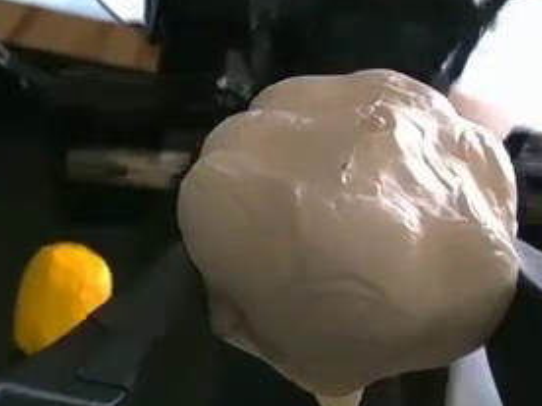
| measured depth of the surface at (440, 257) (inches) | 3.4 |
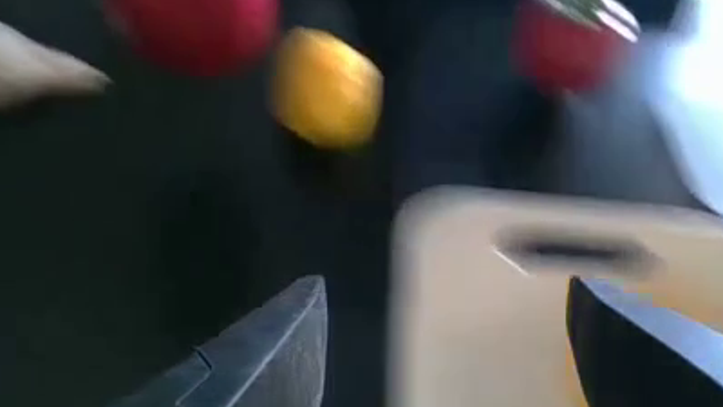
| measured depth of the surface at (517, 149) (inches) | 13.6 |
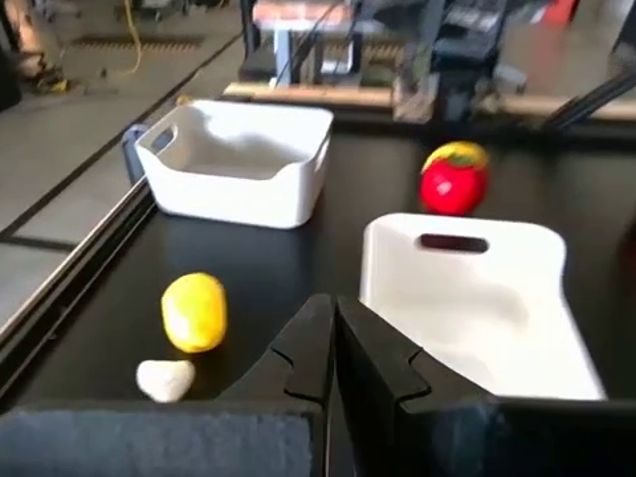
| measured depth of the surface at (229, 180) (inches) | 17.2 |
